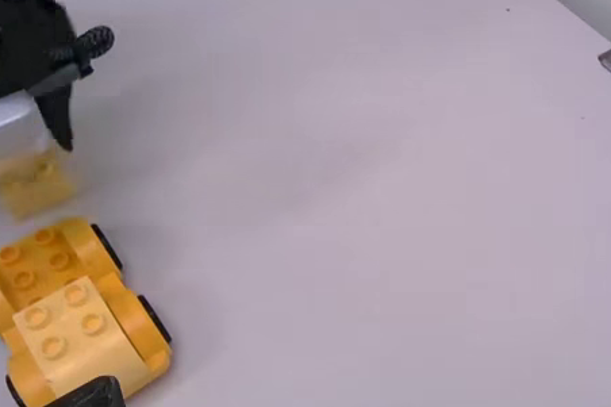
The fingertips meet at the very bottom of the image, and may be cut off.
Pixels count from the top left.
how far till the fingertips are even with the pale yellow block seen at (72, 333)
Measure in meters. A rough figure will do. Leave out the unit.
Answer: 0.10
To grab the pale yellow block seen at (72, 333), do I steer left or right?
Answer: left
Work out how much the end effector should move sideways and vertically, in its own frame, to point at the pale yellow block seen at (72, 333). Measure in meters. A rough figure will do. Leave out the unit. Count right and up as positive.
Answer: [-0.13, -0.06]
